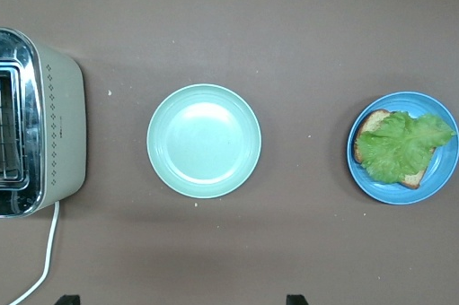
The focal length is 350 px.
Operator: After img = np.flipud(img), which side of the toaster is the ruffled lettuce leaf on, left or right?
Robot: right
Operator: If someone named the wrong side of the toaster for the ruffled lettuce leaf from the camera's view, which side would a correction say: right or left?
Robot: right
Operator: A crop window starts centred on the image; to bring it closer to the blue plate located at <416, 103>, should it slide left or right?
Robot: right
